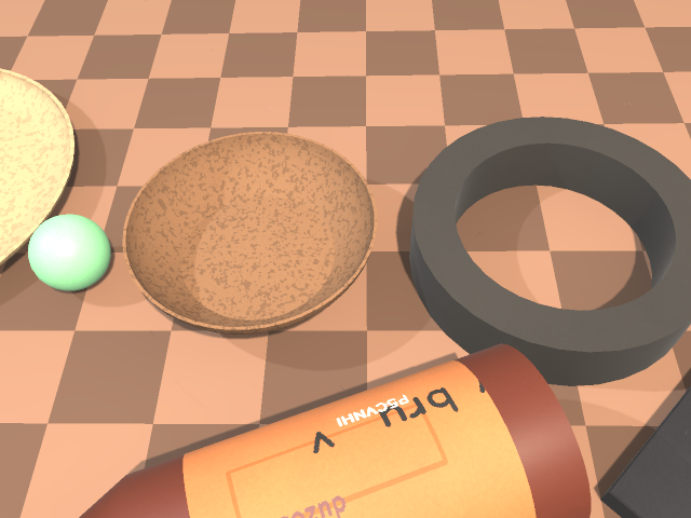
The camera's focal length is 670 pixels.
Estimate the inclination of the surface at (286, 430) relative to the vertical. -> Around 49 deg
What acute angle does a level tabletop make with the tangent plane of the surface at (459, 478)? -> Around 24 deg
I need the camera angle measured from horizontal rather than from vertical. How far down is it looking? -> Around 54 deg
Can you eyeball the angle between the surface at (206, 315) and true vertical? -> Around 48 deg
